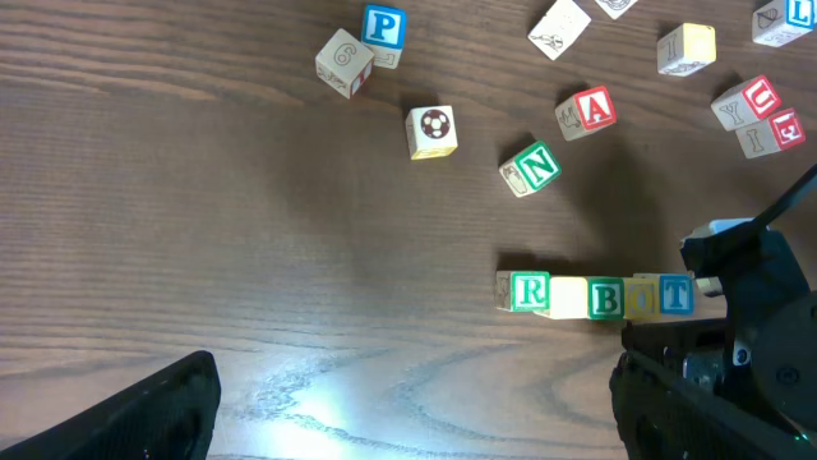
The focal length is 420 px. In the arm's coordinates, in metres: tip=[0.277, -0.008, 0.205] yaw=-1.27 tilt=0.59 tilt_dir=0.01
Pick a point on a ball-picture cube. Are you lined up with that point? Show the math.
Ball-picture cube: pixel (429, 120)
Where the gripper would land: (355, 306)
Error right in the image ≈ 0.047 m
Error up in the image ≈ 0.132 m
Image right, in the arm's axes = (cos(yaw), sin(yaw)) = (cos(-1.27), sin(-1.27)) = (0.296, -0.955)
Image up, in the arm's axes = (-sin(yaw), cos(yaw)) = (0.955, 0.296)
Move = error right × image right + error up × image up = 0.047 × (0.296, -0.955) + 0.132 × (0.955, 0.296) = (0.140, -0.006) m
New position = tip + move = (0.277, -0.008) + (0.140, -0.006) = (0.417, -0.014) m
Distance to move = √(0.140² + (-0.006)²) = 0.140 m
Lined up (within 0.02 m)? 0.140 ≥ 0.02, so no
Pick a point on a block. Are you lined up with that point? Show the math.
Block: pixel (345, 59)
Where the gripper would land: (355, 306)
Error right in the image ≈ -0.012 m
Error up in the image ≈ 0.172 m
Image right, in the arm's axes = (cos(yaw), sin(yaw)) = (cos(-1.27), sin(-1.27)) = (0.296, -0.955)
Image up, in the arm's axes = (-sin(yaw), cos(yaw)) = (0.955, 0.296)
Move = error right × image right + error up × image up = -0.012 × (0.296, -0.955) + 0.172 × (0.955, 0.296) = (0.161, 0.062) m
New position = tip + move = (0.277, -0.008) + (0.161, 0.062) = (0.438, 0.054) m
Distance to move = √(0.161² + 0.062²) = 0.173 m
Lined up (within 0.02 m)? 0.173 ≥ 0.02, so no
